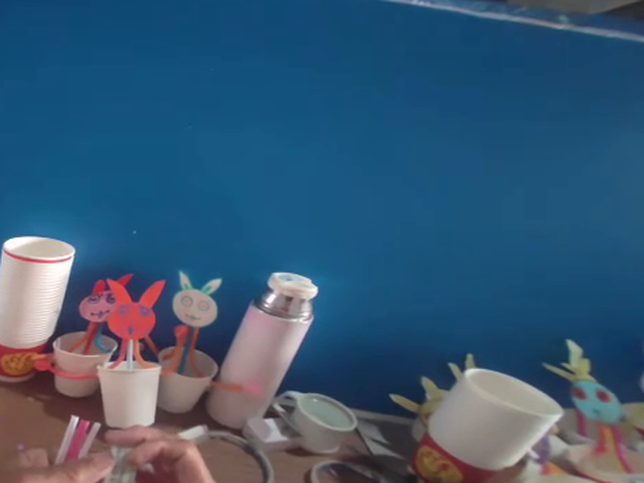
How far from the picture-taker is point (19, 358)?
39.2 cm

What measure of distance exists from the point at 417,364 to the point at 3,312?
49.7 centimetres

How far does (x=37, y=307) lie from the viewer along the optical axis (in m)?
0.377

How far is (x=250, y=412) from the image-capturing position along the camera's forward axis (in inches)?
19.25

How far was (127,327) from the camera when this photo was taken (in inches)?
16.76

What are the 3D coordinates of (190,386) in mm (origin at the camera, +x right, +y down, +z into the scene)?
(-143, 222, 476)

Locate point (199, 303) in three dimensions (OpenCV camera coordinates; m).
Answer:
(-0.132, 0.096, 0.474)

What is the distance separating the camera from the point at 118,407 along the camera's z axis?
1.296ft

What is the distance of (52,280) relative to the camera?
0.382 meters

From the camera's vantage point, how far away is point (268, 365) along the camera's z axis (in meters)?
0.465

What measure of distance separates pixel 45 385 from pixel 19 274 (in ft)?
0.636

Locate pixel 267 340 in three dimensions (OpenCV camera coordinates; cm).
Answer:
(-5.6, 13.6, 45.8)

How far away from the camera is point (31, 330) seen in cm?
38.5

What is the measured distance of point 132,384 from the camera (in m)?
0.405
